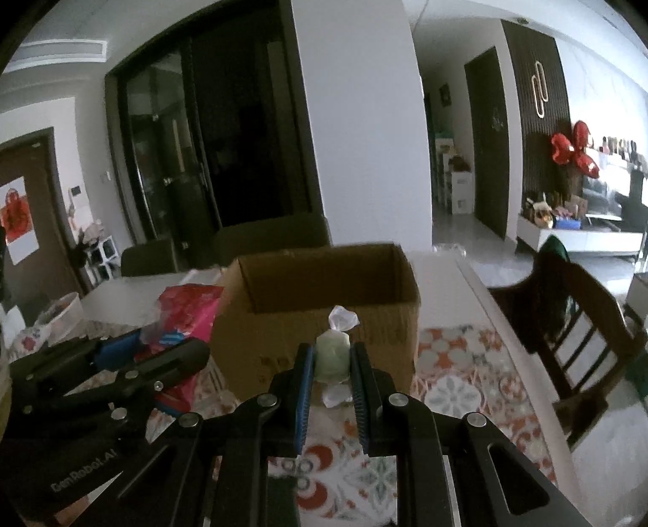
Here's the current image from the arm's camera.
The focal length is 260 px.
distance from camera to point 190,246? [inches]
70.6 in.
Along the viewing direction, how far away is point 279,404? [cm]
Somewhere near 7.4 cm.
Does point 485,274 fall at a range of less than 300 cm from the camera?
Yes
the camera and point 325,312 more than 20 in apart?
No
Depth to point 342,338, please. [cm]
That's 11.6 cm.
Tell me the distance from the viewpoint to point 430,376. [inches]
Close to 11.9 in.
